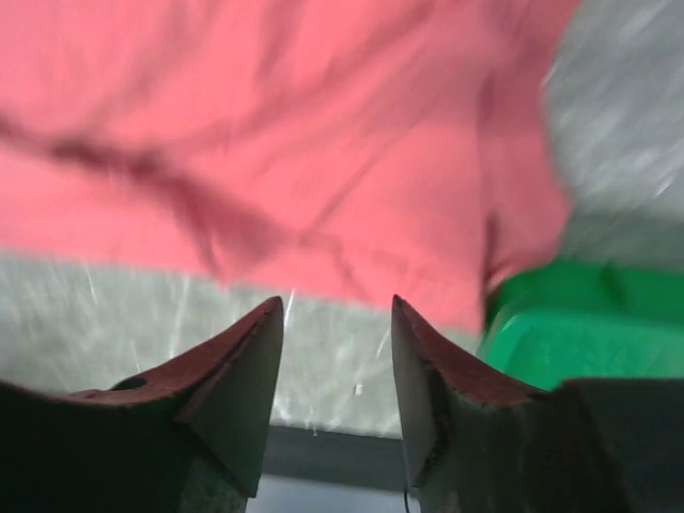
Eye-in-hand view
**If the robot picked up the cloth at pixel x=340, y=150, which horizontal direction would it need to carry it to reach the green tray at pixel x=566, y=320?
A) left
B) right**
B

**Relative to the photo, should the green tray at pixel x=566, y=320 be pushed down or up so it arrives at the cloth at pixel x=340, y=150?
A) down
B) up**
B

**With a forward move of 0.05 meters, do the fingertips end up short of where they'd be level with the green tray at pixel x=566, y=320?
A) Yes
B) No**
B

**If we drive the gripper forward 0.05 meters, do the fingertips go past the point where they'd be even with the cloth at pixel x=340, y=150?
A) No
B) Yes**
A

